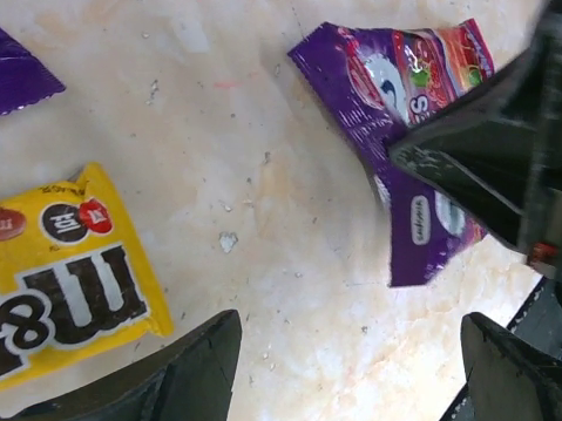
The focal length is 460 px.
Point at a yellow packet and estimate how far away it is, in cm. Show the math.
Location: (65, 289)
Edges: (13, 197), (71, 363)
Size in the image = sqrt((71 - 13)^2 + (363 - 197)^2) = 176 px
Actual size: about 5.2 cm
Distance from the camera = focal length * actual size / size in the image = 460 * 5.2 / 176 = 13.6 cm
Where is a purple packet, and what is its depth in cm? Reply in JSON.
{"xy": [7, 80], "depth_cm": 13.4}
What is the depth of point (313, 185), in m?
0.225
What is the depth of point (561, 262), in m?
0.163
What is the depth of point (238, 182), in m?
0.199
